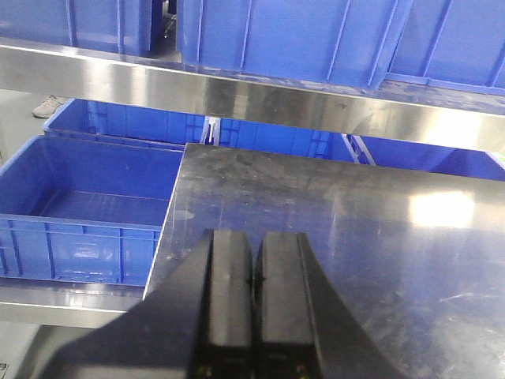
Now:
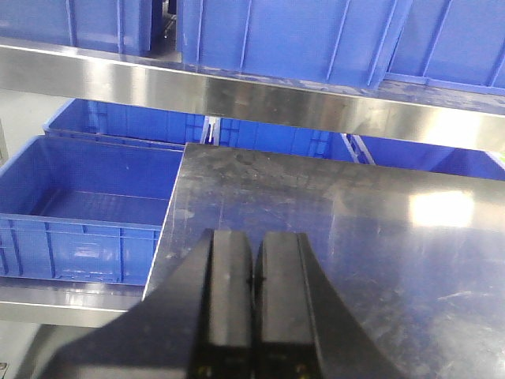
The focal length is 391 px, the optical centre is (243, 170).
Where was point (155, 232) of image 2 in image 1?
[155, 233]
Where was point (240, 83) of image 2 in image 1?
[240, 83]
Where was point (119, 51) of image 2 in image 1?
[119, 51]
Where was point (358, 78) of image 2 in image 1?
[359, 78]
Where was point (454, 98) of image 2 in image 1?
[455, 98]
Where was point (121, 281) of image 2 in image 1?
[120, 282]
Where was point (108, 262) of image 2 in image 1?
[108, 262]
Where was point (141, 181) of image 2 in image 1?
[141, 181]
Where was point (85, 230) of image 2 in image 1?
[85, 231]
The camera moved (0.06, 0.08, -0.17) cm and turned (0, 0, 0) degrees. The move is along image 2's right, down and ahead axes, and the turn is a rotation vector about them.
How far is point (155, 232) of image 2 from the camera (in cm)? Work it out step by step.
Same point in image 1: (155, 233)
Lens distortion: small
Corrected for the turn = (155, 233) rotated by (0, 0, 0) degrees = (155, 233)
Disparity in y = 233 - 232 = 1 px, too small to triangulate
Depth ≈ 76.6 cm
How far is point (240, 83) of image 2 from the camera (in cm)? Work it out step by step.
Same point in image 1: (240, 83)
Lens distortion: small
Corrected for the turn = (240, 83) rotated by (0, 0, 0) degrees = (240, 83)
Disparity in x = 240 - 240 = 0 px, too small to triangulate
Depth ≈ 53.5 cm
